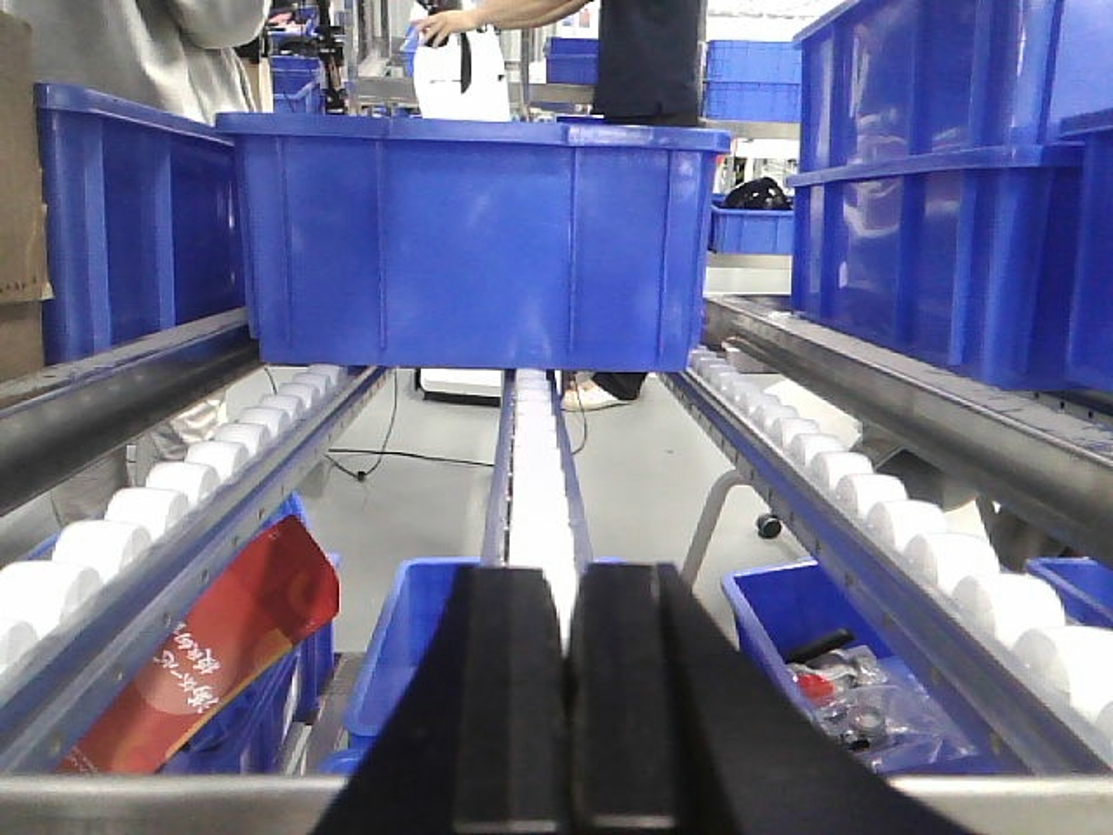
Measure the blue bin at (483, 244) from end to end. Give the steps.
True span ≈ 33.3 cm
Edges: (246, 238), (705, 250)
Apparent span = √((705 − 246)² + (250 − 238)²) = 459 px
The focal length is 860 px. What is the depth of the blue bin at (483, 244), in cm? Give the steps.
Depth = focal length × true span / apparent span = 860 × 33.3 / 459 = 62.4 cm
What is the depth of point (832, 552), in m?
0.396
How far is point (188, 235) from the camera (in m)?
0.656
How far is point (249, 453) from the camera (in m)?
0.458
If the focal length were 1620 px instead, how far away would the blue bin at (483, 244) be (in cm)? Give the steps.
Depth = focal length × true span / apparent span = 1620 × 33.3 / 459 = 117.5 cm
